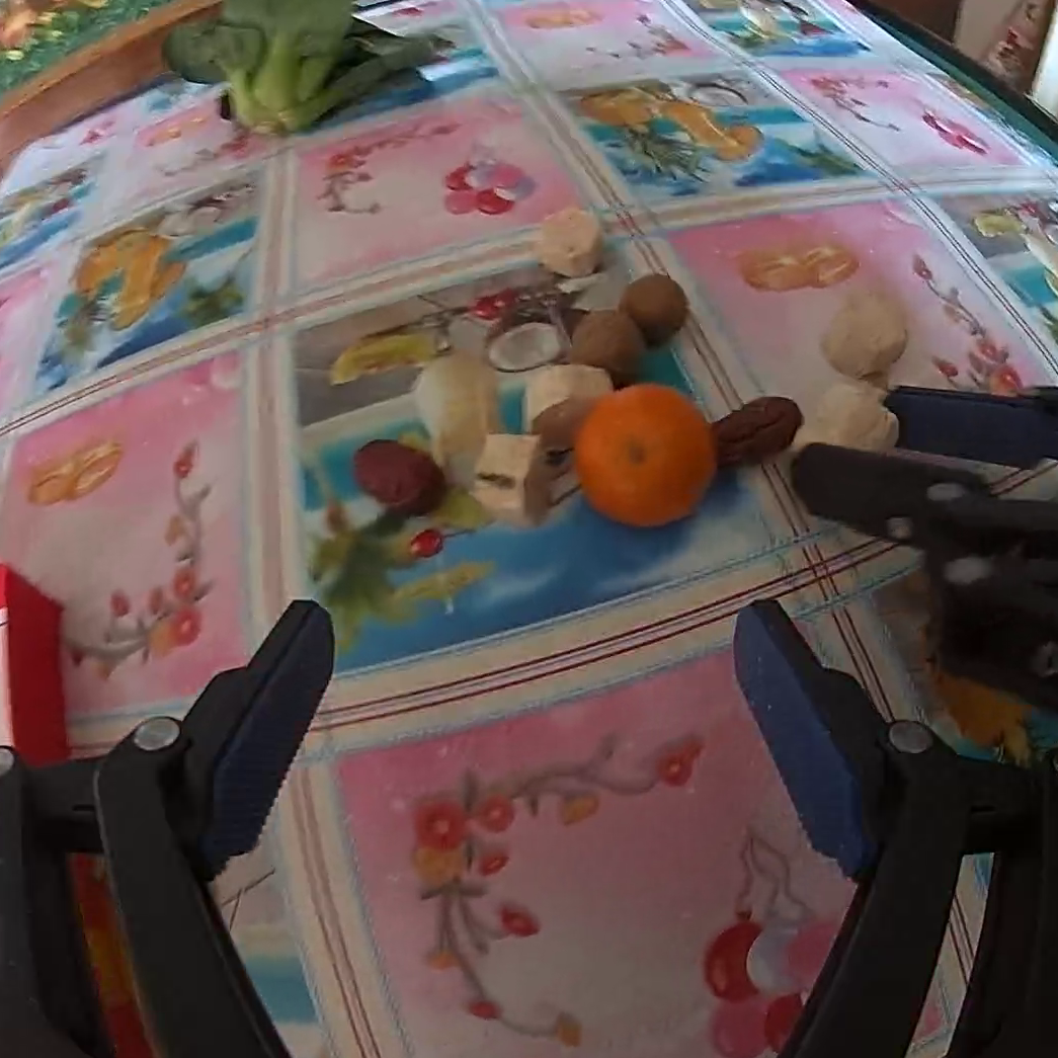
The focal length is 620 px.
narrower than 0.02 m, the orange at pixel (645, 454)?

Nope.

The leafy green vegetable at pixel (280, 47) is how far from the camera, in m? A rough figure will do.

0.27 m.

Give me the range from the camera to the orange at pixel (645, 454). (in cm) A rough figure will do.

14 cm.

